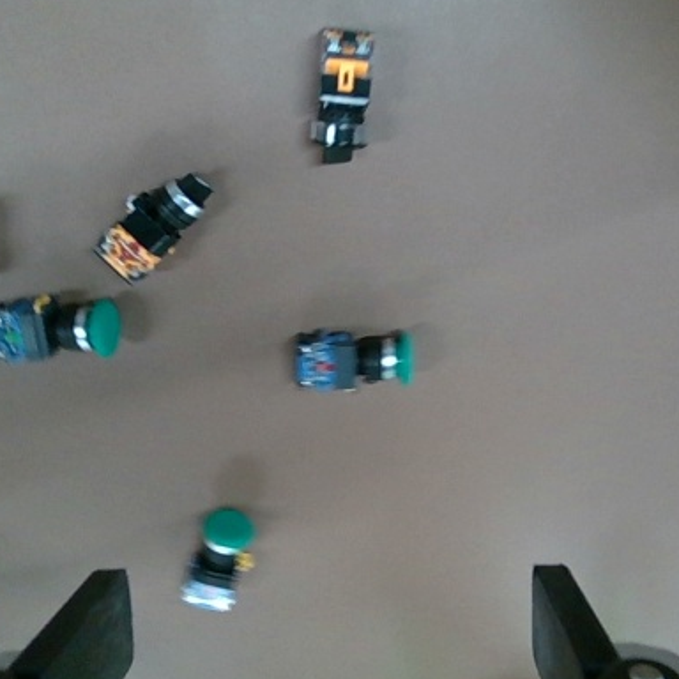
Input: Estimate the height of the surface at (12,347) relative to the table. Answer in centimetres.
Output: 3.0 centimetres
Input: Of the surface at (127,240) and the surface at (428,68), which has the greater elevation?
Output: the surface at (127,240)
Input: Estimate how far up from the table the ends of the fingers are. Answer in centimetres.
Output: 31.9 centimetres
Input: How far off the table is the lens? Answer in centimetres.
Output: 44.9 centimetres
